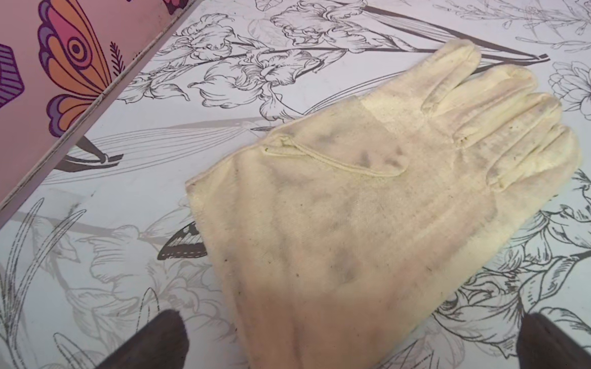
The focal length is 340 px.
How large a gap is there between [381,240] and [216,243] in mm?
84

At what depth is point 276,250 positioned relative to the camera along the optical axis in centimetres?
18.4

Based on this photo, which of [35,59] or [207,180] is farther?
[35,59]

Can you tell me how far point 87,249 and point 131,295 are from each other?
0.041 metres

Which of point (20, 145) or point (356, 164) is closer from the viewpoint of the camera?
point (356, 164)

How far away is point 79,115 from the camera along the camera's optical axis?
0.347m

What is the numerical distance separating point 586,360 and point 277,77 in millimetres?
248

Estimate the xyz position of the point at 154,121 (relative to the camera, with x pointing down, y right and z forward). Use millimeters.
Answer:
(-44, -98, 262)

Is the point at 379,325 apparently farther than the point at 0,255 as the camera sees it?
No

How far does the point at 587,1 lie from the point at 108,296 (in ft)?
1.486

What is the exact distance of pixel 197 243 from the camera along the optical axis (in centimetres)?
20.1

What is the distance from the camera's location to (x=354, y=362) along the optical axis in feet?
0.499

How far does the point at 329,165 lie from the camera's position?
0.207 metres

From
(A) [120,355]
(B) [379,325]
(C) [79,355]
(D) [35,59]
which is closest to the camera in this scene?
(A) [120,355]

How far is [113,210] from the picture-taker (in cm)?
22.2

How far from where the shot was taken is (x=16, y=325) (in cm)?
19.4

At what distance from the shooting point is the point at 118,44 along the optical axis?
0.370 m

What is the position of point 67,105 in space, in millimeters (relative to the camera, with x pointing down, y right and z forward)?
(-69, -197, 334)

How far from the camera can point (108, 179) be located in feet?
0.775

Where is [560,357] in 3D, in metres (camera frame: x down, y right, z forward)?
(0.036, 0.060, 0.072)

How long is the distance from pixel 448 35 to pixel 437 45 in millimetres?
19

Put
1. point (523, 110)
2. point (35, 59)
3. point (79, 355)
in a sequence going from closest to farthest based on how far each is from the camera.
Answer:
1. point (79, 355)
2. point (523, 110)
3. point (35, 59)

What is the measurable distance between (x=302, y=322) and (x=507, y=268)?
0.105 metres
